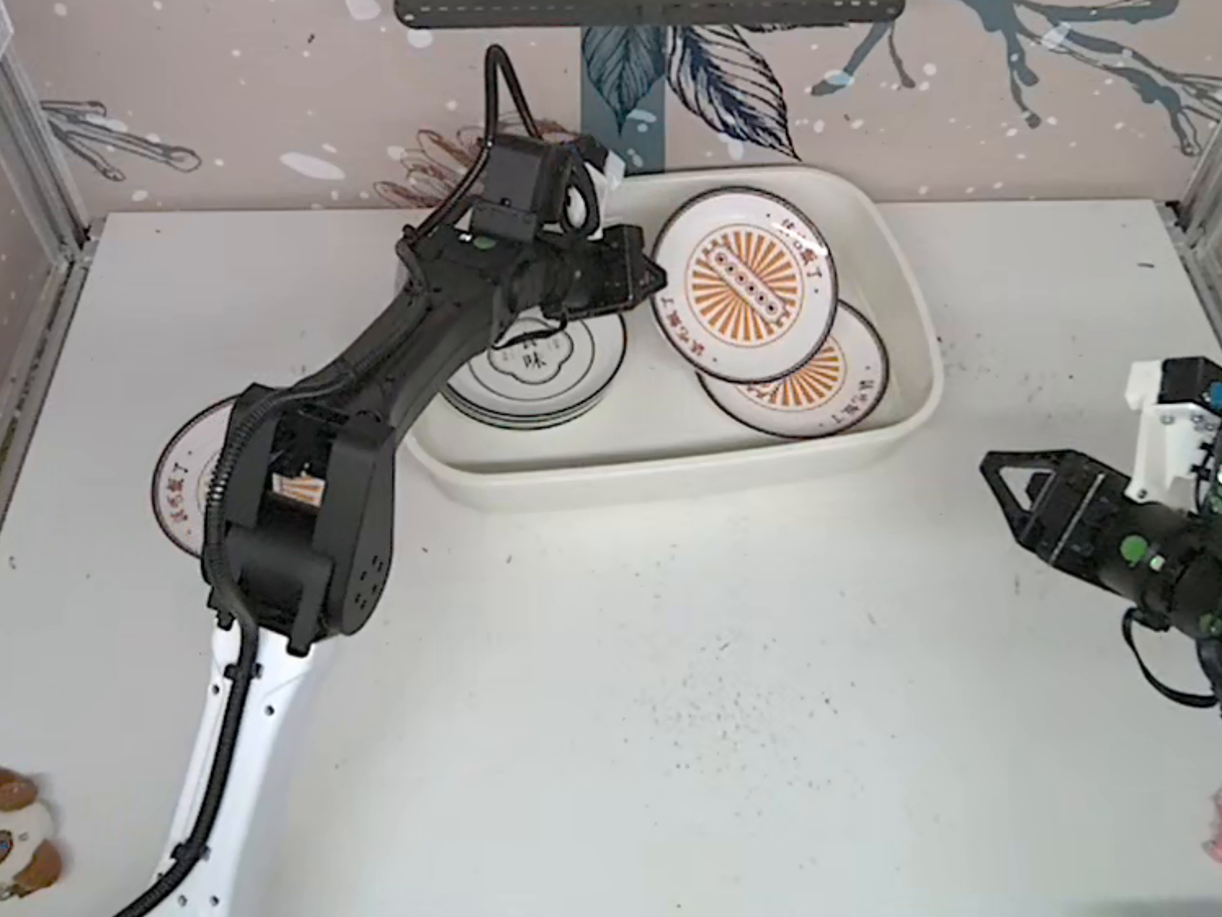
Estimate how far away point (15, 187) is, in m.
1.20
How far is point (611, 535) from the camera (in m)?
1.00
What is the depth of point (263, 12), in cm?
109.0
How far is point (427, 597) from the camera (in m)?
0.97
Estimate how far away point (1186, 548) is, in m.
0.65
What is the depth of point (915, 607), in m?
0.96
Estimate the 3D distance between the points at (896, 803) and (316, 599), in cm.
47.9
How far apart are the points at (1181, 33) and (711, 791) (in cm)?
78.7
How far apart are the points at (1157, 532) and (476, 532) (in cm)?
52.7
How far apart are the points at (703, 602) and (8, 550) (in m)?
0.58
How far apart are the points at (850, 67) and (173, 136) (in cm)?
67.8
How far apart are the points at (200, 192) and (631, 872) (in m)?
0.80
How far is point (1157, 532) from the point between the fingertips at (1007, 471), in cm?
13.0
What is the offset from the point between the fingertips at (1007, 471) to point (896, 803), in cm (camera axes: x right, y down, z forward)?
-5.2, 25.2, 8.0
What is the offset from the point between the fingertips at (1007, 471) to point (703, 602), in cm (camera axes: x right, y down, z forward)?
-18.2, 12.8, 17.4
